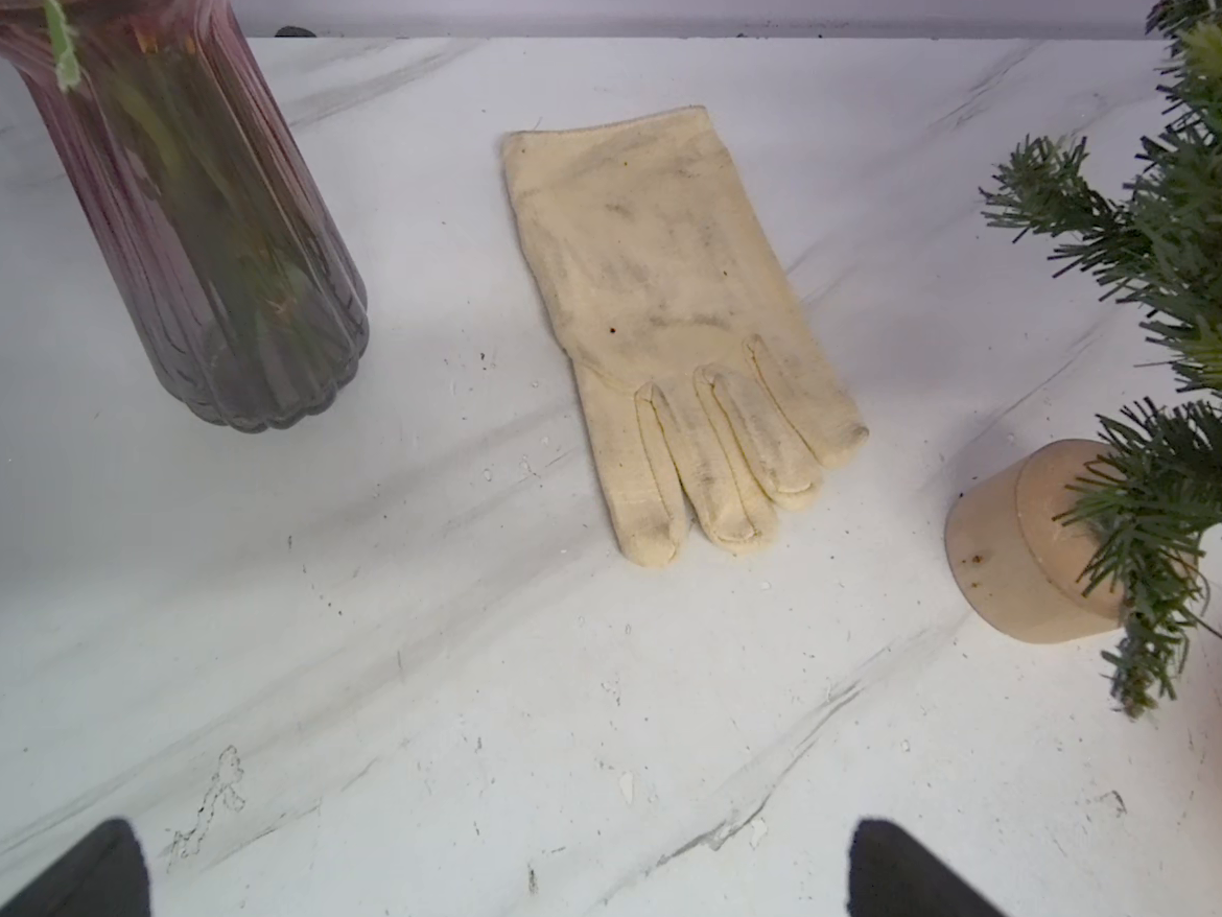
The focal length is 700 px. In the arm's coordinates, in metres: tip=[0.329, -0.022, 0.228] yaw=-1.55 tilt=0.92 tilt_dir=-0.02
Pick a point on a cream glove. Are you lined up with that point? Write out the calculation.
Cream glove: at (683, 324)
Going straight down, the gripper lands at: (484, 836)
Error right in the picture: about 0.102 m
Error up in the picture: about 0.227 m
Picture right, in the arm's axes = (cos(yaw), sin(yaw)) = (cos(-1.55), sin(-1.55)) = (0.021, -1.000)
Picture up, in the arm's axes = (-sin(yaw), cos(yaw)) = (1.000, 0.021)
Move = error right * picture right + error up * picture up = 0.102 * (0.021, -1.000) + 0.227 * (1.000, 0.021) = (0.229, -0.097) m
New position = tip + move = (0.329, -0.022) + (0.229, -0.097) = (0.558, -0.119) m
Distance to move = sqrt(0.229^2 + (-0.097)^2) = 0.249 m
Lined up (within 0.02 m)? 0.249 >= 0.02, so no
